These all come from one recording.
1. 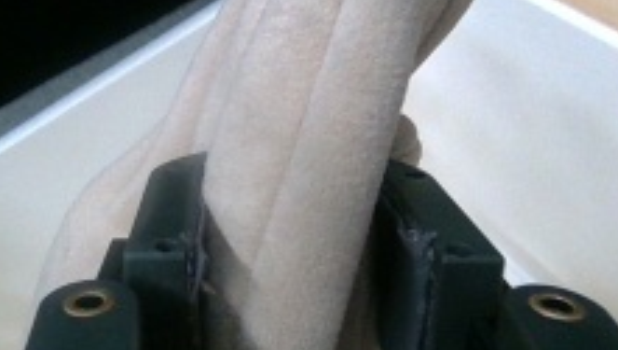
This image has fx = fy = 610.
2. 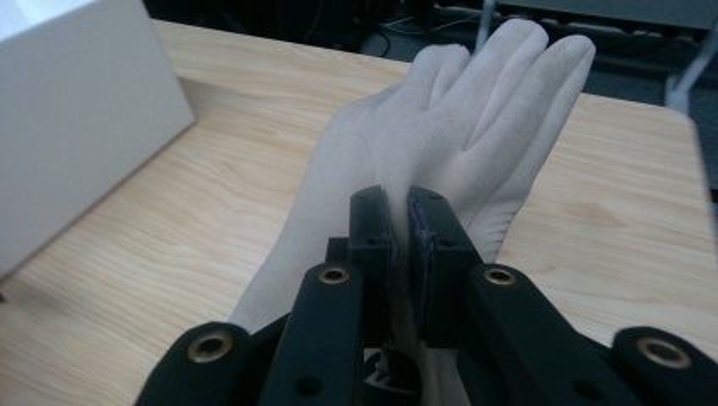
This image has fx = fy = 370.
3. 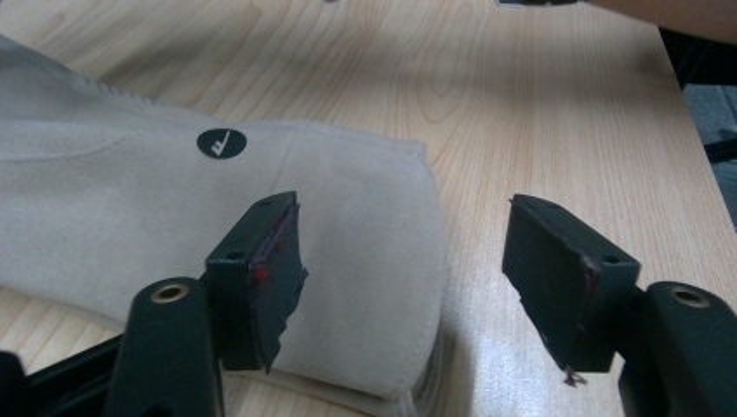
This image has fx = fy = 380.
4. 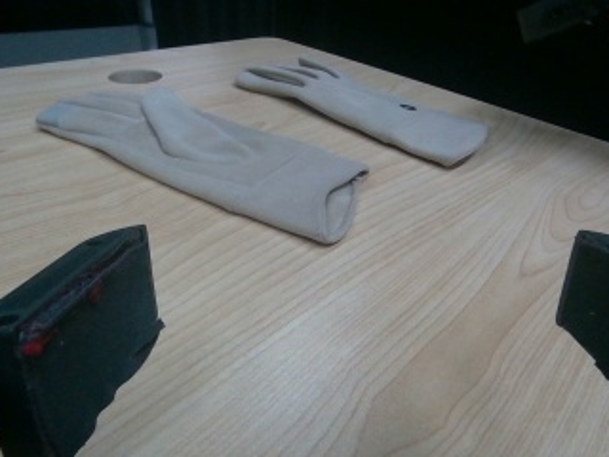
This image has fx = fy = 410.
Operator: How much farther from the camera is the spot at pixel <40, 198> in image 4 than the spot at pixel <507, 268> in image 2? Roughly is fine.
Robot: 16 cm
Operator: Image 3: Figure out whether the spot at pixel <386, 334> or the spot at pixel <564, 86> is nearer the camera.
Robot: the spot at pixel <386, 334>
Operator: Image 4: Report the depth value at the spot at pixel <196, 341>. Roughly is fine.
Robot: about 16 cm
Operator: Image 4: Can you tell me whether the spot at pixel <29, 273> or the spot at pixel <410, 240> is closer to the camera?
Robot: the spot at pixel <29, 273>
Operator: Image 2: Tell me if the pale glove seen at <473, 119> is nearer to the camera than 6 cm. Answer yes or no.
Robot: no
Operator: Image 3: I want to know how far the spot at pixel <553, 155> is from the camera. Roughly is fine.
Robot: about 17 cm
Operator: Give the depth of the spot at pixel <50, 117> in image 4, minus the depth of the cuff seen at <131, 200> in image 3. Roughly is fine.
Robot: 17 cm
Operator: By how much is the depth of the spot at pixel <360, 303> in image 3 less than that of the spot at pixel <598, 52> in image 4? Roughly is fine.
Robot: 27 cm
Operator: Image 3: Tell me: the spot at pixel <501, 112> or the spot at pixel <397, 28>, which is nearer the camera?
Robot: the spot at pixel <501, 112>
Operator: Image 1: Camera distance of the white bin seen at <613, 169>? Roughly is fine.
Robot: about 21 cm
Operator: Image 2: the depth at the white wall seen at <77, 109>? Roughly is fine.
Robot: about 29 cm
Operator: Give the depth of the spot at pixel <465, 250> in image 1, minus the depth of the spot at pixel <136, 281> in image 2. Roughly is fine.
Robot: -20 cm
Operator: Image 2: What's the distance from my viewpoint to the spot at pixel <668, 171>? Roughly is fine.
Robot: about 33 cm
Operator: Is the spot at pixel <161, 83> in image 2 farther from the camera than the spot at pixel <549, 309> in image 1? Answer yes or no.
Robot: yes
